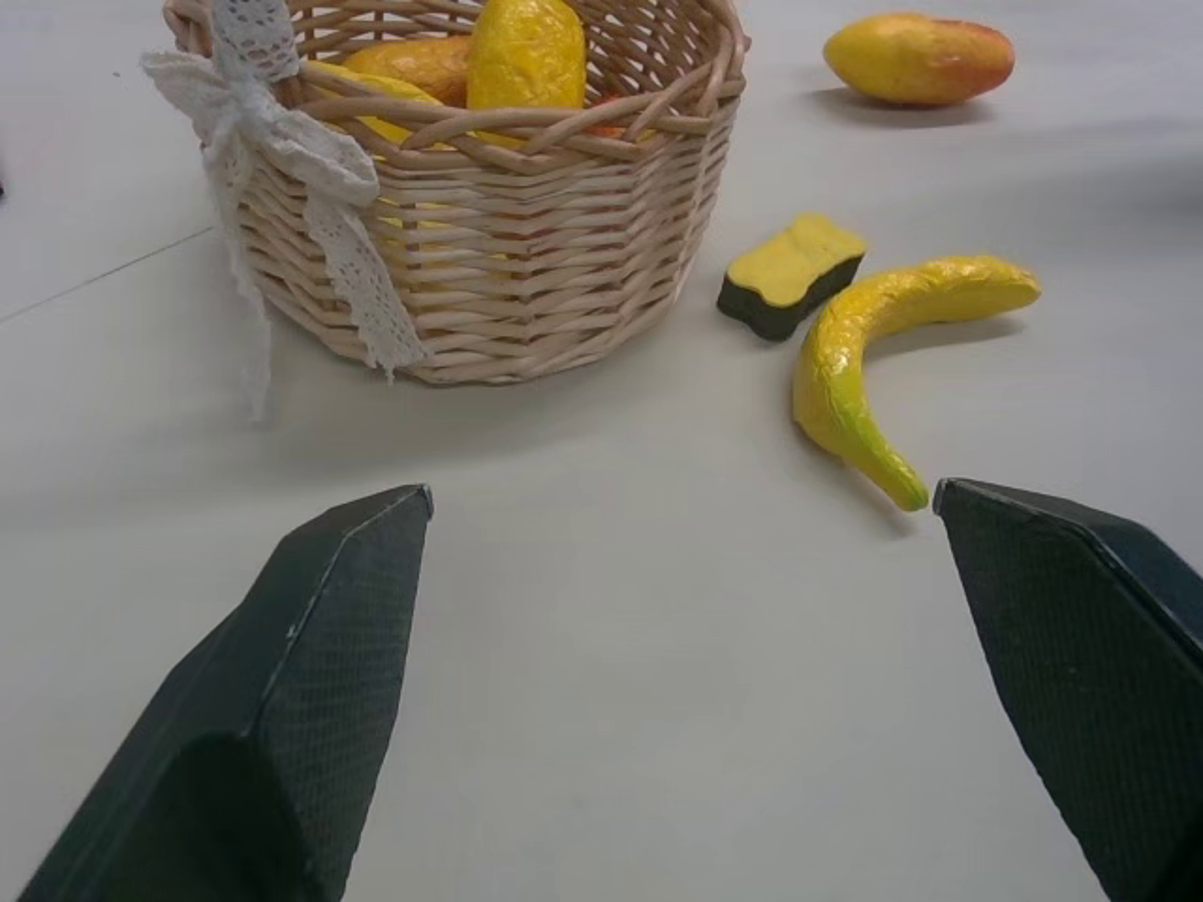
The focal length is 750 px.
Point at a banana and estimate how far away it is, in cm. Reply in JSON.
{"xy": [950, 290], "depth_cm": 29.1}
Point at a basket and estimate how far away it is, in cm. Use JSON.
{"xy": [532, 254], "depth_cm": 22.7}
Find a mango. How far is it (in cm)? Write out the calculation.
Position in the image: (899, 57)
Edge pixels: (826, 59), (1014, 59)
Size in the image = 1014 - 826 = 188 px
True size ≈ 10.9 cm
Distance = focal length * true size / size in the image = 750 * 10.9 / 188 = 43.5 cm
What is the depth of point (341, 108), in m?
0.193
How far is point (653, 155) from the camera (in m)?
0.219
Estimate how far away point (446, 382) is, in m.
0.271
